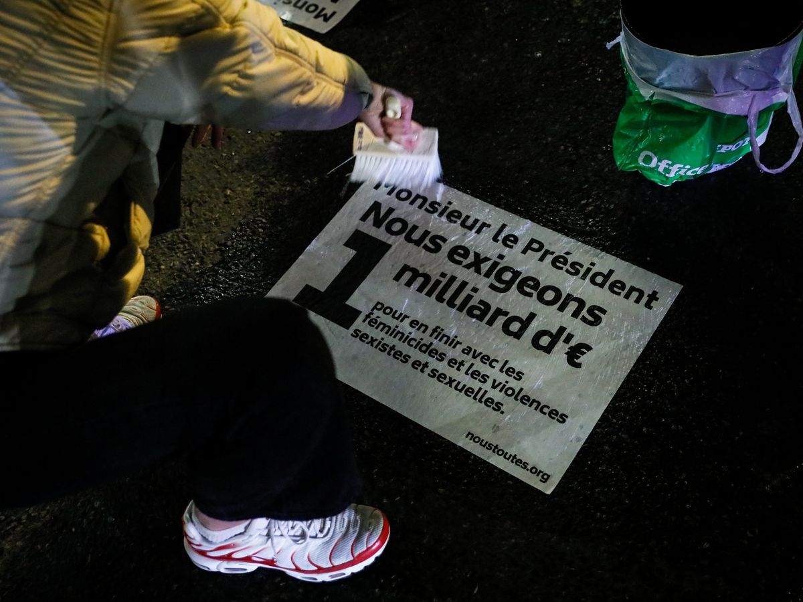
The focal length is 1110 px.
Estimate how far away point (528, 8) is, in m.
2.124
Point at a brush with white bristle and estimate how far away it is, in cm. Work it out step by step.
Pixel: (395, 156)
Edge pixels: (353, 144), (440, 167)
Apparent span = √((440 - 353)² + (167 - 144)²) = 90 px
True span ≈ 14.0 cm
Distance from the camera = focal length × true span / apparent span = 1110 × 14.0 / 90 = 172.7 cm
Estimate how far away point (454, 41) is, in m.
2.090
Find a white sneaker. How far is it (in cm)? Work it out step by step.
Pixel: (296, 544)
Edge pixels: (186, 550), (387, 539)
Apparent span = √((387 - 186)² + (550 - 539)²) = 201 px
True span ≈ 27.1 cm
Distance from the camera = focal length × true span / apparent span = 1110 × 27.1 / 201 = 149.7 cm
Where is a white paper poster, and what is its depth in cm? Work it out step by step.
Pixel: (478, 320)
Edge pixels: (304, 253), (622, 378)
Apparent span = √((622 - 304)² + (378 - 253)²) = 342 px
True span ≈ 52.6 cm
Distance from the camera = focal length × true span / apparent span = 1110 × 52.6 / 342 = 170.7 cm
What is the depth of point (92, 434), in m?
1.188
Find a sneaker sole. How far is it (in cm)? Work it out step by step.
Pixel: (298, 574)
Edge pixels: (195, 565), (383, 550)
Apparent span = √((383 - 195)² + (565 - 550)²) = 189 px
True span ≈ 25.6 cm
Distance from the camera = focal length × true span / apparent span = 1110 × 25.6 / 189 = 150.3 cm
